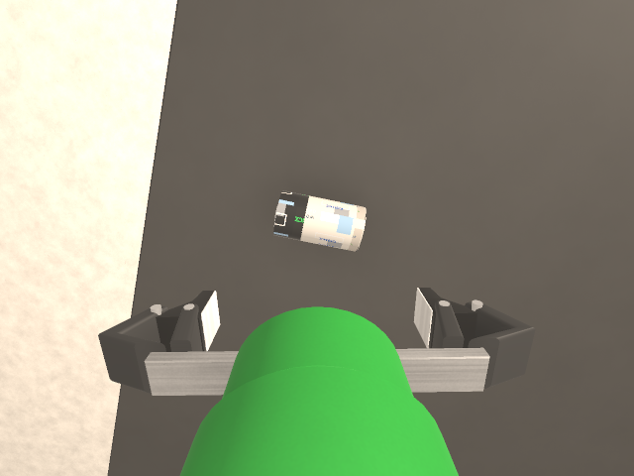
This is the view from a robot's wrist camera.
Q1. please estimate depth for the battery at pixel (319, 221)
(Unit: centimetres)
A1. 22.4 cm

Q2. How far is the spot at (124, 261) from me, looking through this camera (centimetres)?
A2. 130.9 cm

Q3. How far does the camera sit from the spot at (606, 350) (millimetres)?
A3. 289 mm

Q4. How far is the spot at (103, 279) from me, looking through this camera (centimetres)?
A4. 133.6 cm

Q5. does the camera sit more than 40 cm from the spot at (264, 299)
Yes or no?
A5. No

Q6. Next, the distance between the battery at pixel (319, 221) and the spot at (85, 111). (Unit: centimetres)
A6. 127.9 cm

